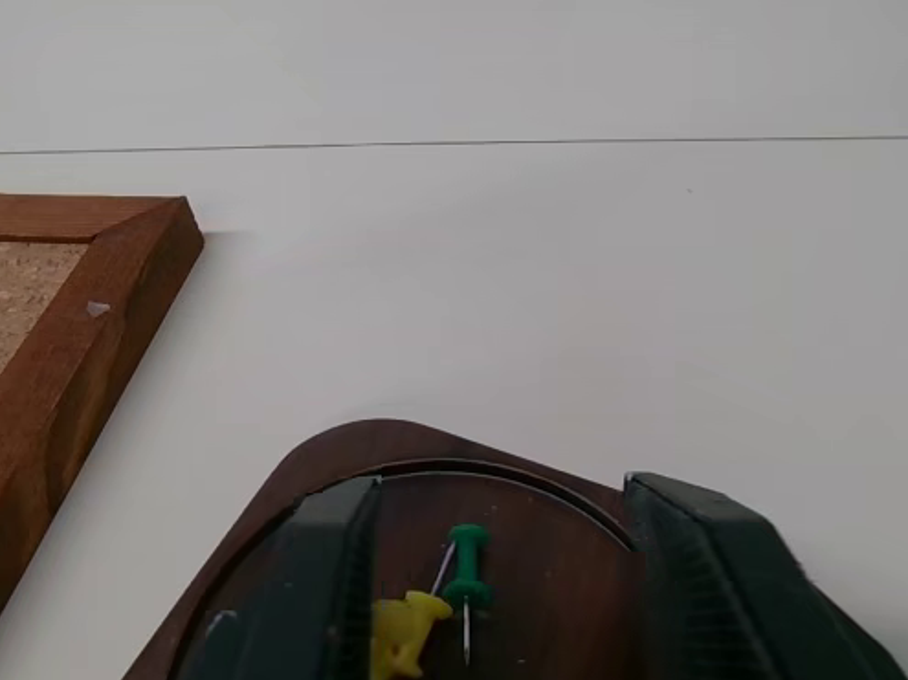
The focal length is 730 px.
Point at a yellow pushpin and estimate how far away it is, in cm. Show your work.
Location: (400, 622)
Edge pixels: (409, 677), (413, 591)
Apparent size = sqrt((413 - 409)**2 + (677 - 591)**2) = 86 px
Physical size ~ 1.4 cm
Depth = focal length * physical size / apparent size = 730 * 1.4 / 86 = 11.9 cm
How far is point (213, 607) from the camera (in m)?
0.114
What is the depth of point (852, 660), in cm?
6.2
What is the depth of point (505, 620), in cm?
12.0
